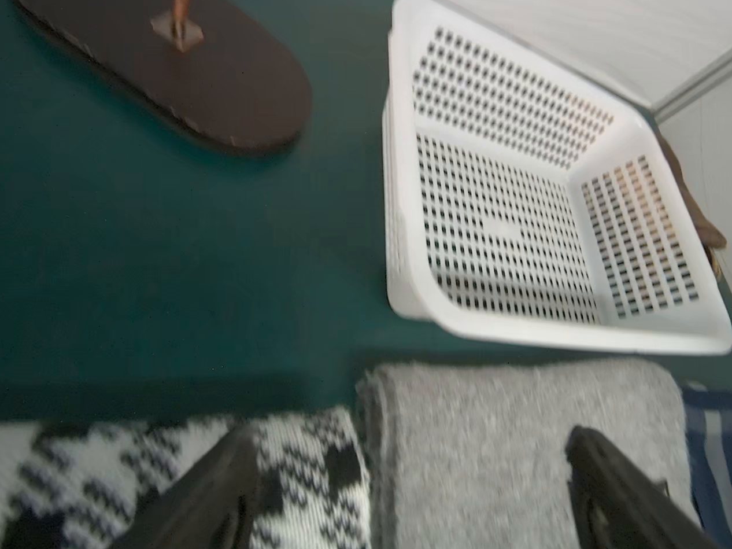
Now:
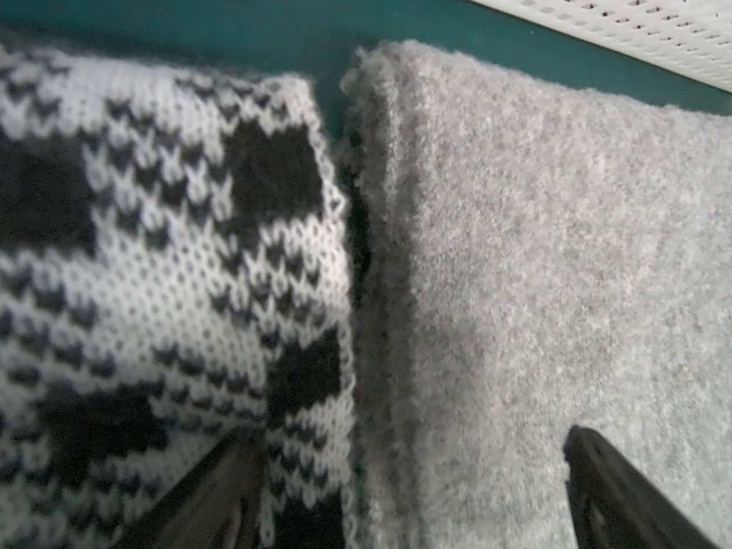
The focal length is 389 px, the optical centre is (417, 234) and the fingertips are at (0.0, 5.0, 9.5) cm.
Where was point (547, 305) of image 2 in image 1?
[470, 512]
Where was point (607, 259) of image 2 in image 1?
[502, 478]
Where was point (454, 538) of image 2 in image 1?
out of view
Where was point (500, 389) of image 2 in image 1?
out of view
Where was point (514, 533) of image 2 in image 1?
out of view
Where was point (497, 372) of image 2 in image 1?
out of view
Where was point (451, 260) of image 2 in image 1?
[414, 491]
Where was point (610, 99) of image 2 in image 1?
[498, 374]
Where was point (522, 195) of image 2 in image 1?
[450, 448]
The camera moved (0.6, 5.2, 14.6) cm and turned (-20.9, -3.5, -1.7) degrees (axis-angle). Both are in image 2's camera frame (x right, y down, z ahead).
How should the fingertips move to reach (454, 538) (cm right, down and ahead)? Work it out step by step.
Match in image 1: out of view, so can't triangulate
Depth by eye ≈ 13.0 cm
Right of the camera ≈ 1.2 cm
Down from the camera ≈ 9.5 cm
From the fingertips = (right, down, depth) - fingertips = (1.2, 9.5, 13.0) - (0.0, 5.0, 9.5) = (1.2, 4.5, 3.5) cm
Between the fingers? no
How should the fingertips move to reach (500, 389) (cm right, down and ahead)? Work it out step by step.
Match in image 1: out of view, so can't triangulate
Depth by eye ≈ 13.4 cm
Right of the camera ≈ 2.9 cm
Down from the camera ≈ 5.0 cm
From the fingertips = (right, down, depth) - fingertips = (2.9, 5.0, 13.4) - (0.0, 5.0, 9.5) = (2.9, 0.0, 3.9) cm
Between the fingers? no
